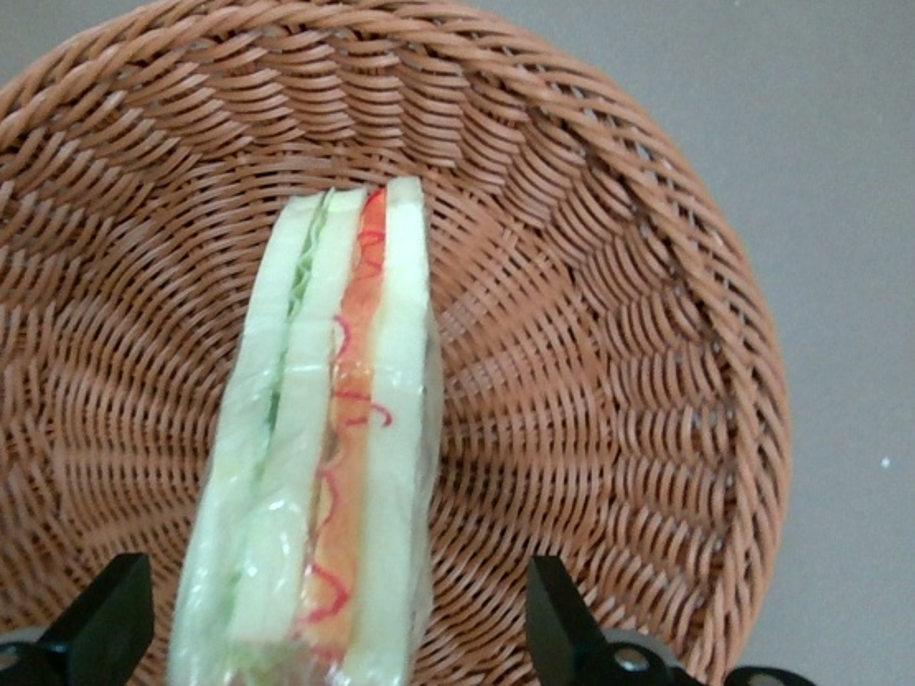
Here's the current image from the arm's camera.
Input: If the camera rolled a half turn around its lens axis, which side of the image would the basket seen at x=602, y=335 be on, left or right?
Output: left
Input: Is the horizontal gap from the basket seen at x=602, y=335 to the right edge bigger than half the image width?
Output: no
